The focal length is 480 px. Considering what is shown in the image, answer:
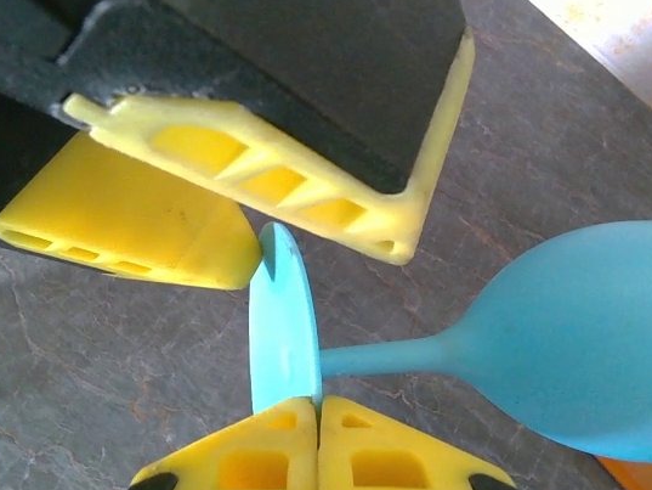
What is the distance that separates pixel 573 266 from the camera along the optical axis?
13.3 cm

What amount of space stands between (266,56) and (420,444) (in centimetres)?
5.9

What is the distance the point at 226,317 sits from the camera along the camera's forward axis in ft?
1.120

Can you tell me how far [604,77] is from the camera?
559mm

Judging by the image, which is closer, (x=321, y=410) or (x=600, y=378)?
(x=321, y=410)

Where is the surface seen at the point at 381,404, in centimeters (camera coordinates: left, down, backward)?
(-3.9, 11.2, -33.4)

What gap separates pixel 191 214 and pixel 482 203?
14.16 inches

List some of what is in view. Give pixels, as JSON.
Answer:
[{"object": "teal wine glass", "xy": [584, 345]}]

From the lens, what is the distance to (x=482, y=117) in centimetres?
48.7

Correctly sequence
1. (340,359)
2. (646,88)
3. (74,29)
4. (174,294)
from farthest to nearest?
(646,88) → (174,294) → (340,359) → (74,29)

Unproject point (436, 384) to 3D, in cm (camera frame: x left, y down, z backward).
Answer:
(-8.1, 10.2, -34.8)

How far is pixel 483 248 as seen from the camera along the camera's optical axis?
411mm

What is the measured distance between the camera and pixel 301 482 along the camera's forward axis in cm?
6.3

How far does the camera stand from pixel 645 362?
0.405 ft

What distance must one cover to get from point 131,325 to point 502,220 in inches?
12.63

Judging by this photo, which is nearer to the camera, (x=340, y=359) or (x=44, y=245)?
(x=44, y=245)

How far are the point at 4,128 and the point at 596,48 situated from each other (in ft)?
2.126

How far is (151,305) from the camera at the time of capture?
1.101 feet
